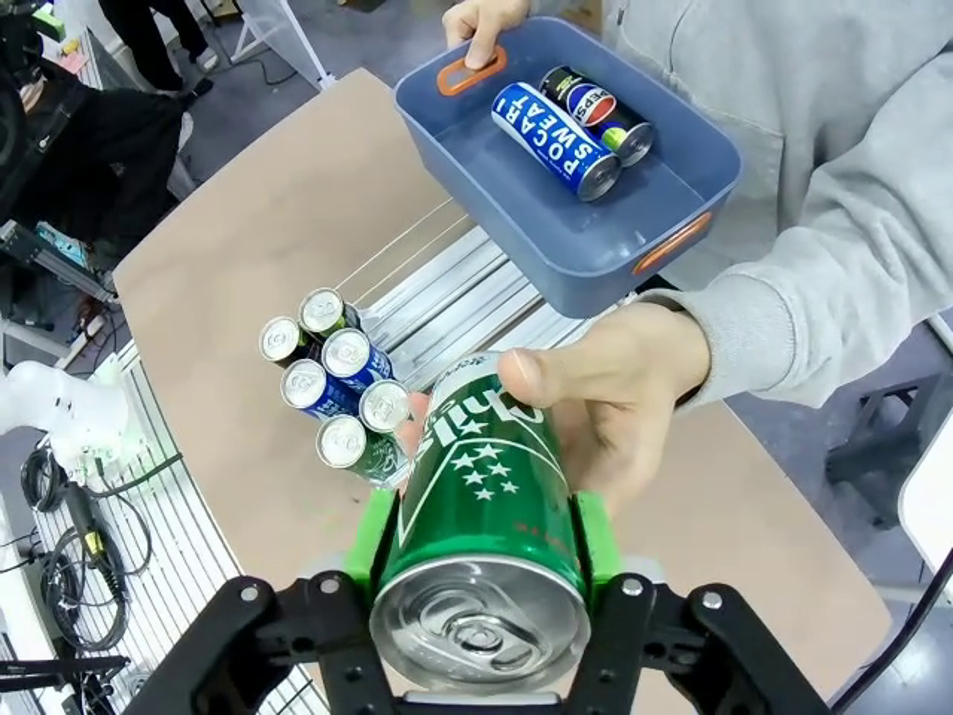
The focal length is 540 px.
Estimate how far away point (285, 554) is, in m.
0.620
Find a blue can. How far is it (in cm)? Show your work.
Position in the image: (349, 356)
Endpoints: (341, 378), (371, 346)
Span in pixels = √((371 − 341)² + (378 − 346)²) = 44 px
Real span ≈ 4.4 cm
Depth = focal length × real span ÷ span in pixels = 540 × 4.4 ÷ 44 = 54.0 cm
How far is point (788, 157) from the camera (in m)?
0.371
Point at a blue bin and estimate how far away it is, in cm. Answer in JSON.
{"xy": [587, 253], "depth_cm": 45.2}
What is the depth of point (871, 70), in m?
0.267
